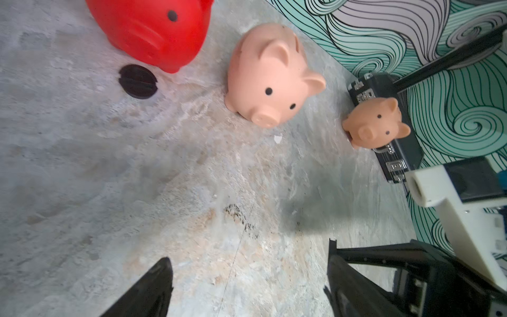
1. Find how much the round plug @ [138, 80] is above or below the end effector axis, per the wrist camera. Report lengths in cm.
up: 7.5 cm
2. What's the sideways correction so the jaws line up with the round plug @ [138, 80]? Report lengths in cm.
left: 11.9 cm
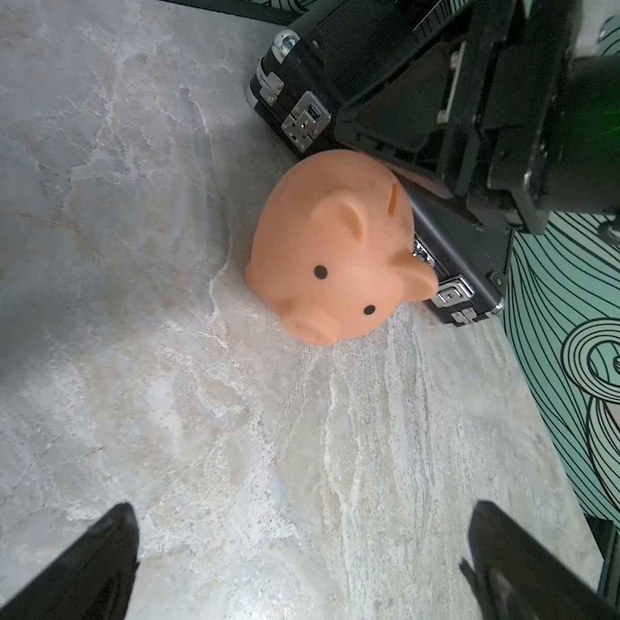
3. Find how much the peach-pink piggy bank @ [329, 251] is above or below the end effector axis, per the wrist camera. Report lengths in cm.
up: 3.2 cm
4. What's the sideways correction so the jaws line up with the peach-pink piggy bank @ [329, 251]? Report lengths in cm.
right: 1.5 cm
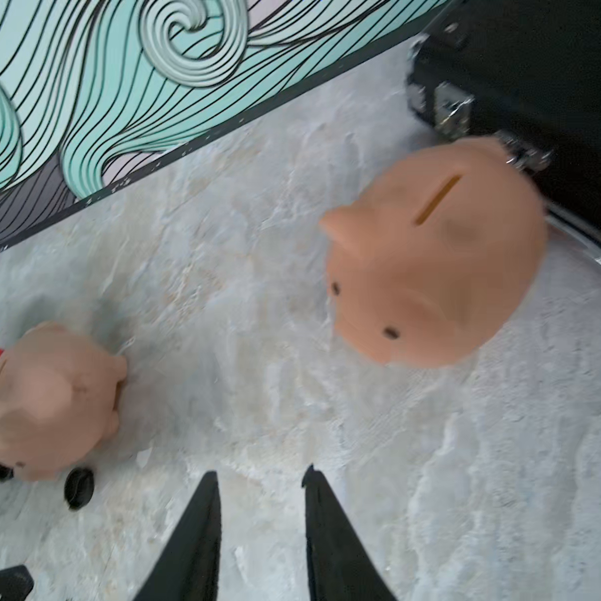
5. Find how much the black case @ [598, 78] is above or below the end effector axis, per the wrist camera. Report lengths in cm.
up: 10.6 cm
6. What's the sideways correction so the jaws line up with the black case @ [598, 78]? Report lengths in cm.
right: 18.7 cm
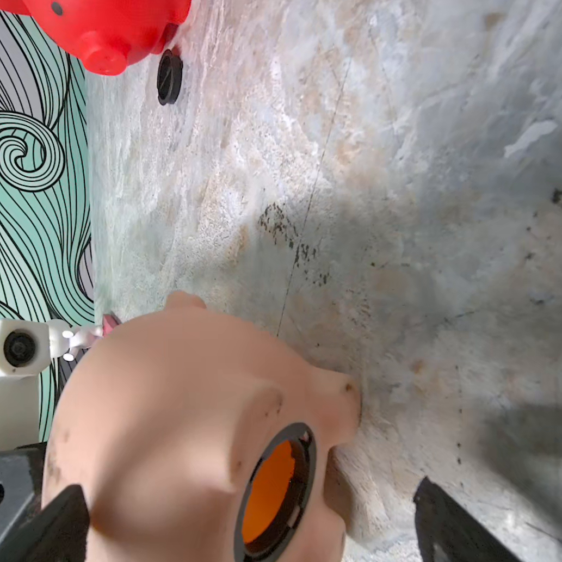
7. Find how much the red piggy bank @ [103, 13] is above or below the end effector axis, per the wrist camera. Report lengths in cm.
up: 13.2 cm
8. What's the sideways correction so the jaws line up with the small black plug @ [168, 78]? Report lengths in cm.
left: 5.9 cm
